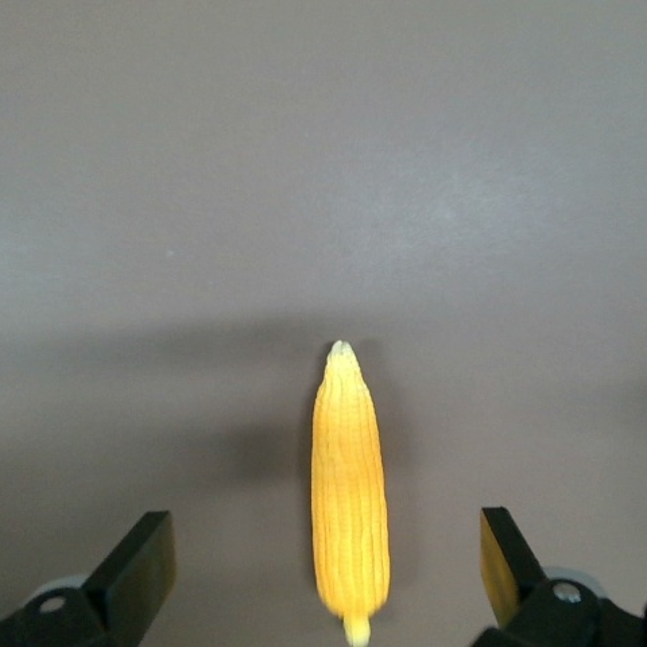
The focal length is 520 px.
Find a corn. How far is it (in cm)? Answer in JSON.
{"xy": [349, 504], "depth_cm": 31.8}
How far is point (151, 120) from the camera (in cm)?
33.6
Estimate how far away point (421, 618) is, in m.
0.373
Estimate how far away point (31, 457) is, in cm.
36.0
